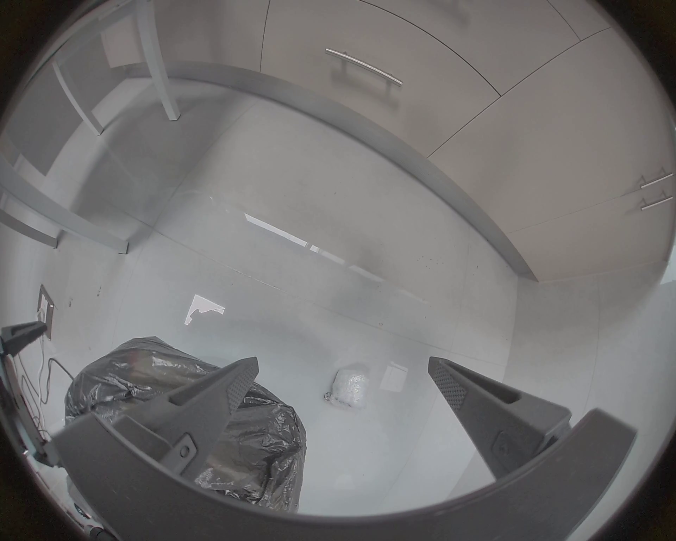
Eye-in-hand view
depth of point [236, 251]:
30.9 cm.
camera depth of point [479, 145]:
27.1 cm.
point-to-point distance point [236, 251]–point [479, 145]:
53.3 cm.
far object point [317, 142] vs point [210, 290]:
Point [317, 142].
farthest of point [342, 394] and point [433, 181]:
Point [433, 181].
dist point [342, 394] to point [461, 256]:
52.0 cm.
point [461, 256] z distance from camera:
51.3 cm.
